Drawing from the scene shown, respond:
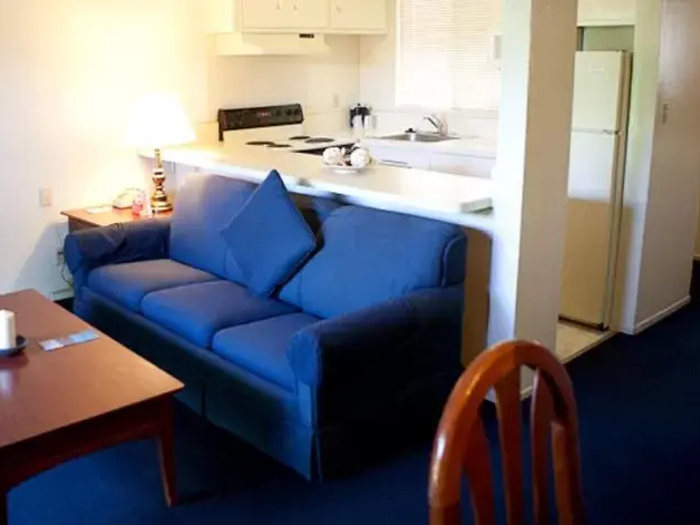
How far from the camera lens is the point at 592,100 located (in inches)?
157

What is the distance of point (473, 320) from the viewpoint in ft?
11.3

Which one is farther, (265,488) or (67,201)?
(67,201)

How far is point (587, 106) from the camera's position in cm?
402

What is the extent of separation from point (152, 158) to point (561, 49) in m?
2.78

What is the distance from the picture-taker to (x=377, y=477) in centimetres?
281

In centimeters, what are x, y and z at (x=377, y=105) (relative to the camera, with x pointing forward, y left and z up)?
(614, -22, 124)

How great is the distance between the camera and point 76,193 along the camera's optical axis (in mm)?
4722

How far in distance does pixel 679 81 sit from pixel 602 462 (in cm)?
222

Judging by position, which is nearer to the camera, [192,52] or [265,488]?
[265,488]

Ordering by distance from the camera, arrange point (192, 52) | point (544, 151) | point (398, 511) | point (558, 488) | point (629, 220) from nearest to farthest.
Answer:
point (558, 488) → point (398, 511) → point (544, 151) → point (629, 220) → point (192, 52)

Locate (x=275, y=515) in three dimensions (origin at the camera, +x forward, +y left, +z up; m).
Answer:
(2.58, 0.24, -0.83)

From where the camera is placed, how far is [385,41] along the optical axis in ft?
19.6

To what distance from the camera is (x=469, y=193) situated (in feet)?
10.9

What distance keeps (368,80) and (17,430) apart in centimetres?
449

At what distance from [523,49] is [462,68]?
9.00ft

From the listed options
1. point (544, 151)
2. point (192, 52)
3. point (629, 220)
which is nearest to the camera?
point (544, 151)

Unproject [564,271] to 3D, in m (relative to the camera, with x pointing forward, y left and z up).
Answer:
(4.35, -1.20, -0.05)

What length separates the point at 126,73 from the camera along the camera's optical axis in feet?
15.6

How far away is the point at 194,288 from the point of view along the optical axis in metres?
3.60

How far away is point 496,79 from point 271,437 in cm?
349

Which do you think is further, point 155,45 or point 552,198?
point 155,45

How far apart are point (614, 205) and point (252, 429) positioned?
231cm
